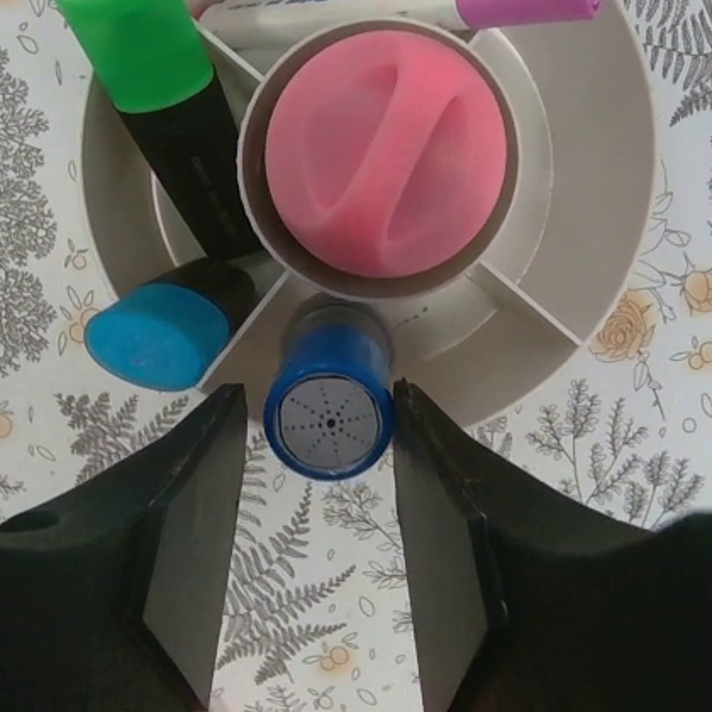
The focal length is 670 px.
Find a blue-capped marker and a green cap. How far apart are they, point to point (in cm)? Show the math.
Blue-capped marker: at (329, 399), depth ≈ 13.5 cm
Green cap: at (122, 4), depth ≈ 14.4 cm
Offset across the image ≈ 9.6 cm
Depth offset = 14.4 - 13.5 = 0.9 cm
Straight-line distance = √(offset across the image² + depth offset²) = √(9.6² + 0.9²) = 9.6 cm
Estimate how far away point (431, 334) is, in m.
0.244
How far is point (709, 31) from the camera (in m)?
0.256
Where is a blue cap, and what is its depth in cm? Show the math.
Position in the image: (163, 334)
Edge pixels: (116, 305), (205, 369)
Size in pixels = √((205 - 116)² + (369 - 305)²) = 110 px
Physical size ≈ 2.2 cm
Depth = focal length · physical size / size in pixels = 670 · 2.2 / 110 = 13.4 cm
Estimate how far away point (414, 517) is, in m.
0.115
